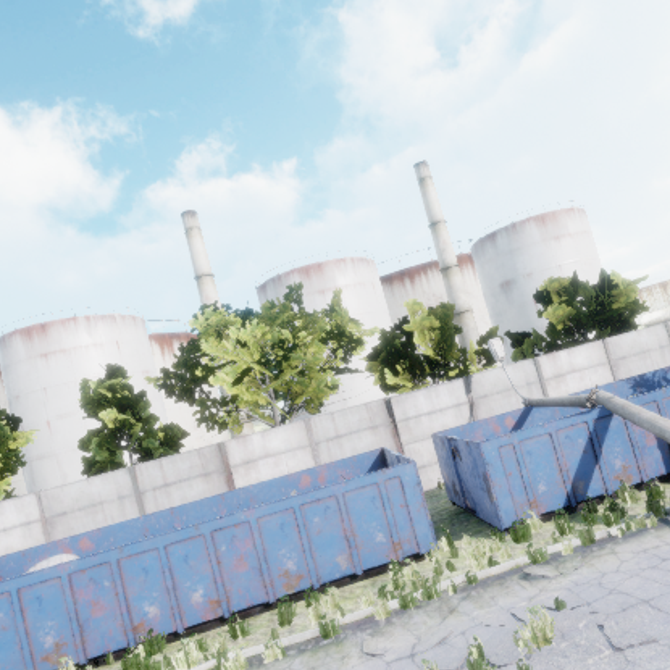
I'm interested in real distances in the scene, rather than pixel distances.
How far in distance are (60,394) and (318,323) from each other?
1344 inches

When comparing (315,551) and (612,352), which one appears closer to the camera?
(315,551)

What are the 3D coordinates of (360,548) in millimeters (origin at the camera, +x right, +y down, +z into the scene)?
(611, 4878, 11560)

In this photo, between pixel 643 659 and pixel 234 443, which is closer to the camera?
pixel 643 659

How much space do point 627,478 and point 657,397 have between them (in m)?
2.19

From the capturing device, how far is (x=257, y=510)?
11.5 meters

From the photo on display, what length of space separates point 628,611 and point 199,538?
8409mm

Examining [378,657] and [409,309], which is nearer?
[378,657]

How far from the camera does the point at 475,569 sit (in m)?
10.3

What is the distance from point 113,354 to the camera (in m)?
49.4

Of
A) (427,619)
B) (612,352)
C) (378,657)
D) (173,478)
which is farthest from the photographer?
(612,352)

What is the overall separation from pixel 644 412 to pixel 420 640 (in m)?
7.05

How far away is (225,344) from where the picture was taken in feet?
71.6

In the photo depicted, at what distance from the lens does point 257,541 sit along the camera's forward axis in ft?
37.4

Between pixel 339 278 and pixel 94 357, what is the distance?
77.0 ft

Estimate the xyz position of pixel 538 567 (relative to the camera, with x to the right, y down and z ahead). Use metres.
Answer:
(3.92, 4.48, 9.48)

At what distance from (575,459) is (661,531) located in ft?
8.81

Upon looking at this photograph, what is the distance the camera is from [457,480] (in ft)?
47.4

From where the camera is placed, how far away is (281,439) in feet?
61.1

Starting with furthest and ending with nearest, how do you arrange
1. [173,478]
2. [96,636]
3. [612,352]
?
1. [612,352]
2. [173,478]
3. [96,636]

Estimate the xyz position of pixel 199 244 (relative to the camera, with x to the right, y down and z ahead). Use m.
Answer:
(-12.95, -8.60, 51.51)

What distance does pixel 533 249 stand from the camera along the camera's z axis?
2076 inches

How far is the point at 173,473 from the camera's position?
59.3 feet
